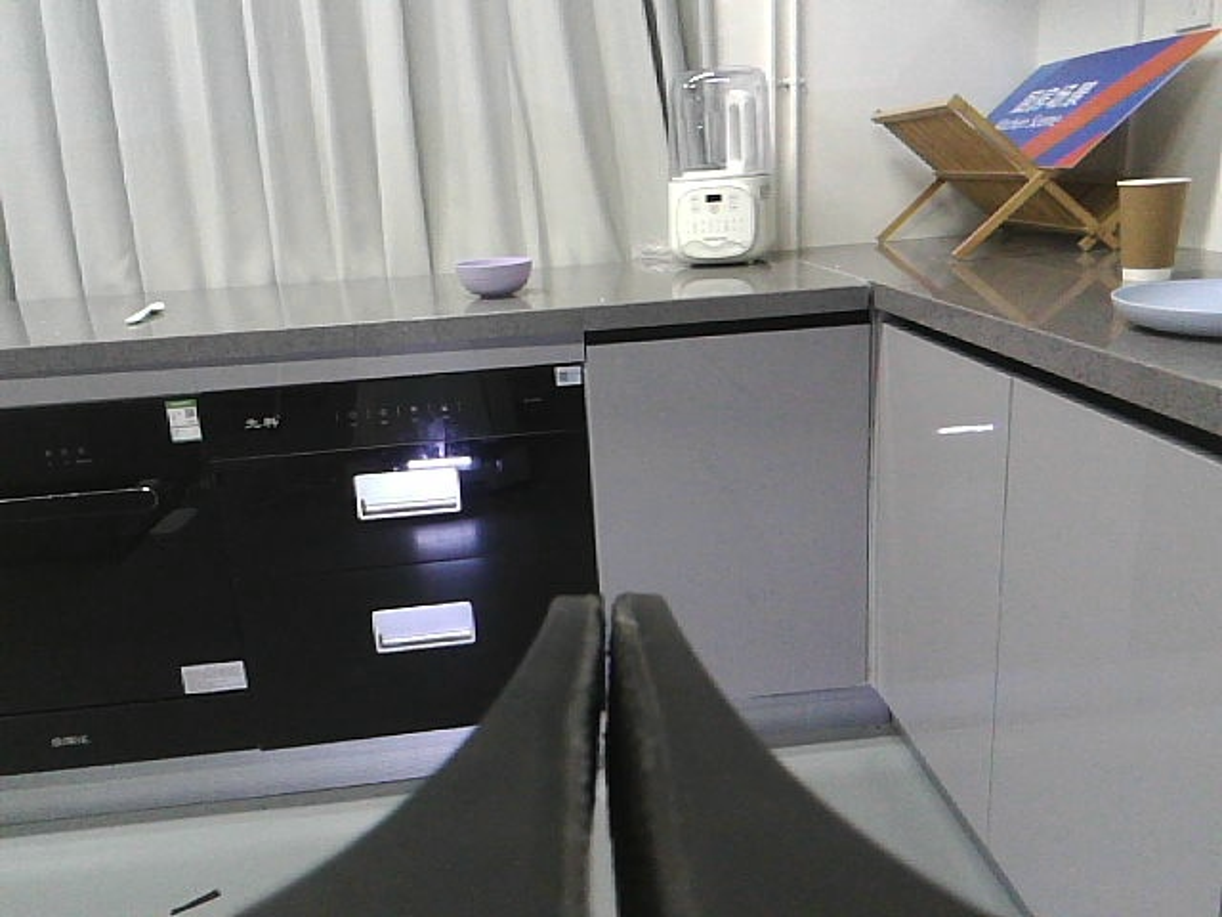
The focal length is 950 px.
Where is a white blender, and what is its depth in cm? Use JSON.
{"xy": [720, 170], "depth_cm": 181.4}
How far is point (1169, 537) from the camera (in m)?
0.831
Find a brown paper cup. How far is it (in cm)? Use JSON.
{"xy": [1150, 228], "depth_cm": 124.4}
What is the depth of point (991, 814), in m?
1.232
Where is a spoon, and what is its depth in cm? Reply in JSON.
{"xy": [144, 312], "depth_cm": 163.1}
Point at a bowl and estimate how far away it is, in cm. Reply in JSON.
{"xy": [493, 277], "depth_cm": 156.4}
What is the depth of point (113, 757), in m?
1.603
